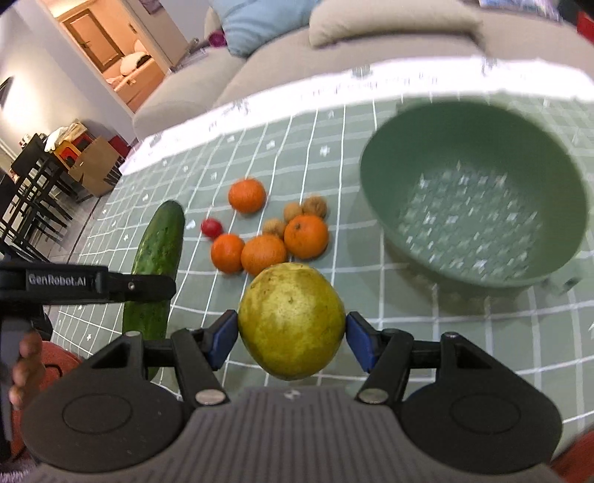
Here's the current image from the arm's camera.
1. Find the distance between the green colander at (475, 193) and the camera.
About 9.4 inches
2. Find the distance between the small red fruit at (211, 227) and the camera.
About 13.3 inches
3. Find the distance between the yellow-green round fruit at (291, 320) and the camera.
About 4.5 inches
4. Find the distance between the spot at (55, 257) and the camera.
About 73.7 inches
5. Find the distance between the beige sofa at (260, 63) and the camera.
About 26.7 inches
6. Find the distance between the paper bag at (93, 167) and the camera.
About 59.2 inches
